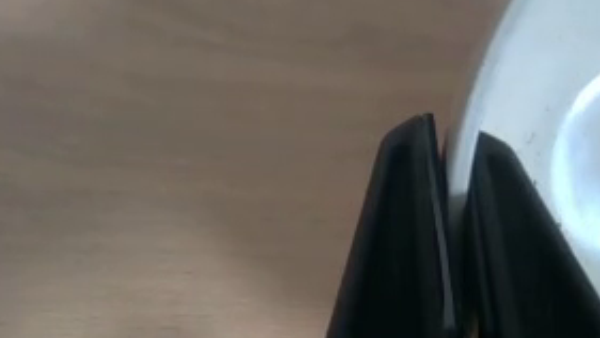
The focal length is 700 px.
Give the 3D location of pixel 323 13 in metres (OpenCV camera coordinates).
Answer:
(0.007, -0.046, 0.208)

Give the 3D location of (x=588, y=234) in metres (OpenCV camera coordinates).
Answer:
(0.071, 0.016, 0.162)

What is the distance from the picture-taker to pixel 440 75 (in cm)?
21.5

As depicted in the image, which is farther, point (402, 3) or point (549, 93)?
point (402, 3)

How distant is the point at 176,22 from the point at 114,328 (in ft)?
0.265

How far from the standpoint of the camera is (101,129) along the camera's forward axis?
174mm

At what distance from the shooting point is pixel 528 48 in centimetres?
13.7

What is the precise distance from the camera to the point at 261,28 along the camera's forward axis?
0.199m

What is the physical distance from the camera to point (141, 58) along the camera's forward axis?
0.184 meters

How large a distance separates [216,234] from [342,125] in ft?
0.160

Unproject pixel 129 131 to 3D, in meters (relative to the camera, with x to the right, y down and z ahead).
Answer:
(-0.041, -0.009, 0.176)

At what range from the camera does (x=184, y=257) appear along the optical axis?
0.559 feet

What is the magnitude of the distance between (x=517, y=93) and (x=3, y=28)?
12.1cm

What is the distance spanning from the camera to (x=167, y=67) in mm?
185

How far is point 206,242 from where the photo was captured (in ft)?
0.569

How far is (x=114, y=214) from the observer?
168 mm

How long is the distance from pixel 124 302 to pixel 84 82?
0.179 feet

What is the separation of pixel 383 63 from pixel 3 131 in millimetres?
104
